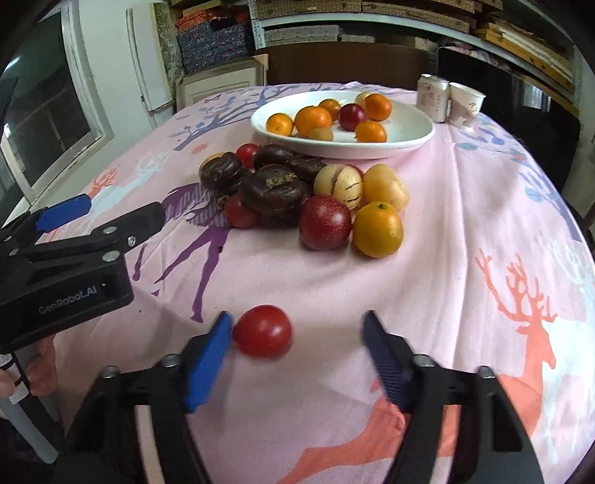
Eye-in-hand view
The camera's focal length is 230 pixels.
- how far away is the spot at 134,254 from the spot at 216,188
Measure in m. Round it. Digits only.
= 0.11
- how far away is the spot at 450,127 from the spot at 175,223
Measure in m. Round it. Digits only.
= 0.46
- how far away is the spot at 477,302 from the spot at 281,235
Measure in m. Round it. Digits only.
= 0.16
